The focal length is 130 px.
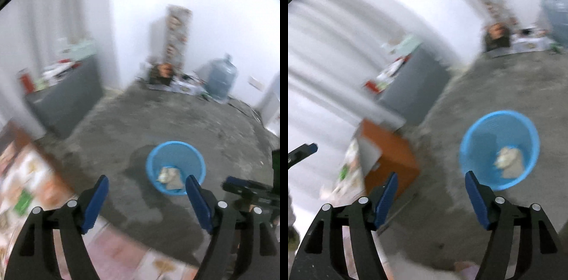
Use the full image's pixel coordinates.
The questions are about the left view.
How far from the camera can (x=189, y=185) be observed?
0.101 metres

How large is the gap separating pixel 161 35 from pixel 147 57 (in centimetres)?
31.2

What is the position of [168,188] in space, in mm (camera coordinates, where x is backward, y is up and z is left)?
(-673, -264, -152)

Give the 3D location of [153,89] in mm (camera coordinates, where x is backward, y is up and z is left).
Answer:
(-1171, 474, -116)

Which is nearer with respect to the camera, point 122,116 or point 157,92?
point 122,116

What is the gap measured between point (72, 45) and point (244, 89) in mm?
1606

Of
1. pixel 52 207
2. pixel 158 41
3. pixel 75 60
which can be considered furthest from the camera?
pixel 158 41

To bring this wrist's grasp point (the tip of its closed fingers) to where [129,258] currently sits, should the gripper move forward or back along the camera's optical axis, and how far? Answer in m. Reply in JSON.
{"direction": "forward", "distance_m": 0.034}

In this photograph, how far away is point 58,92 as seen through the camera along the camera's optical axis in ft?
2.183

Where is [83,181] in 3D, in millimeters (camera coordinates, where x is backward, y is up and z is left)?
(-711, -242, 341)

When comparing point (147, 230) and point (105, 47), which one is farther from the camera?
point (105, 47)

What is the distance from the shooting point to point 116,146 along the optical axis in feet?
2.750

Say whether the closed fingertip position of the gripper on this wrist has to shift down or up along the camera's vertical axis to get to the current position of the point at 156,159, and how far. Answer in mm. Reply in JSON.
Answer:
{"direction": "down", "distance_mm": 57}

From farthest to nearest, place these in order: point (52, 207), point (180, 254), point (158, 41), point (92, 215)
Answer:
point (158, 41), point (180, 254), point (52, 207), point (92, 215)

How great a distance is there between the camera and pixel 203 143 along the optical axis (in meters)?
0.833

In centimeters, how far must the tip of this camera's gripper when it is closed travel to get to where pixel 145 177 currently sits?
61.9

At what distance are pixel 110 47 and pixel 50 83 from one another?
1.700ft

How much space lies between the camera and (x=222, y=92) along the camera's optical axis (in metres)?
1.003

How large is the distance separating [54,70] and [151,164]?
0.797 metres

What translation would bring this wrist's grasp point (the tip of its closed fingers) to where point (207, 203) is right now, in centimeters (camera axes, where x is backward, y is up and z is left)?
(5.8, -0.2, -3.9)

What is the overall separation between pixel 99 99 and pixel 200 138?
873 mm

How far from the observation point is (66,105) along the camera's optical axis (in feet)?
2.515

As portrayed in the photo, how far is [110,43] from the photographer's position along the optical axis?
790 millimetres

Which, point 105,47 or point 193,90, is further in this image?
point 193,90

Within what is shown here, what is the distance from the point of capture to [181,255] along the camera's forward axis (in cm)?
46.3

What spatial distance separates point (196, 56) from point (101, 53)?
2.888 feet

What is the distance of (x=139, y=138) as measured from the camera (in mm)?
869
